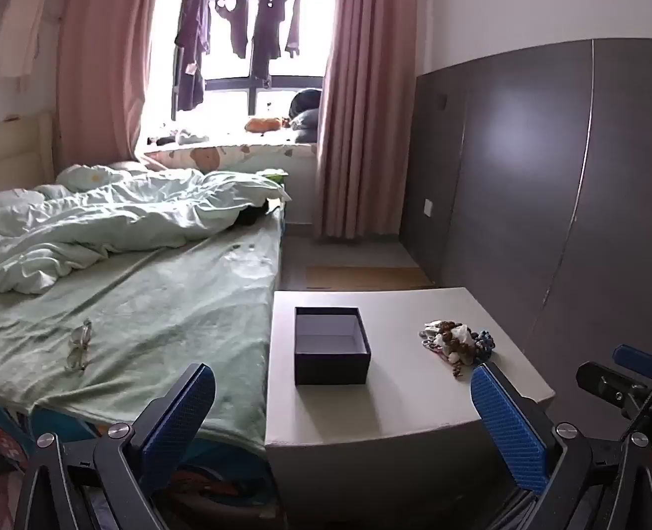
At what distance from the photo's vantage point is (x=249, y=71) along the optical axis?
2199 millimetres

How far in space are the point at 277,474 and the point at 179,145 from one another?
2.270m

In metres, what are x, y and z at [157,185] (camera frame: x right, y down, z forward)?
(-0.782, -0.369, 1.234)

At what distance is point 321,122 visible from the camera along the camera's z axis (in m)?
1.757

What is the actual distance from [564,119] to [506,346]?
71.5 cm

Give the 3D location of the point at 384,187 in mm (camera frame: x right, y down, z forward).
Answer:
(377, -512, 1946)

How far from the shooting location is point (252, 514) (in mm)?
352

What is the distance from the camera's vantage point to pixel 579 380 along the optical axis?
0.137 meters

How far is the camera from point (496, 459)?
1.325ft

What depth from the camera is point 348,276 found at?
1670 millimetres

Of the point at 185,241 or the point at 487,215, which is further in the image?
the point at 487,215

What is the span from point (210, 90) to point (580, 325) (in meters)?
3.167

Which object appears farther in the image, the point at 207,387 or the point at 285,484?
the point at 285,484

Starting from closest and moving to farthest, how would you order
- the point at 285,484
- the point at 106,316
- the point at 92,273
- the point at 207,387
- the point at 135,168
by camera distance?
1. the point at 207,387
2. the point at 285,484
3. the point at 106,316
4. the point at 92,273
5. the point at 135,168

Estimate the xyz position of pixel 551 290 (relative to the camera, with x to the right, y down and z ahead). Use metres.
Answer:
(0.681, 0.073, 0.746)

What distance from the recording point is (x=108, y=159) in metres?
1.657

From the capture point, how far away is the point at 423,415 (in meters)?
0.359

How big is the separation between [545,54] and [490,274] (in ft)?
2.863

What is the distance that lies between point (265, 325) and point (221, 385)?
0.167 metres

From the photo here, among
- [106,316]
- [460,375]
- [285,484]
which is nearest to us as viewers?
[285,484]

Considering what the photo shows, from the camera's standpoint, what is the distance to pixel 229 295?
1.997ft

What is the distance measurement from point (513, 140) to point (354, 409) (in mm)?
1052

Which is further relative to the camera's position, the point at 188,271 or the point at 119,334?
the point at 188,271
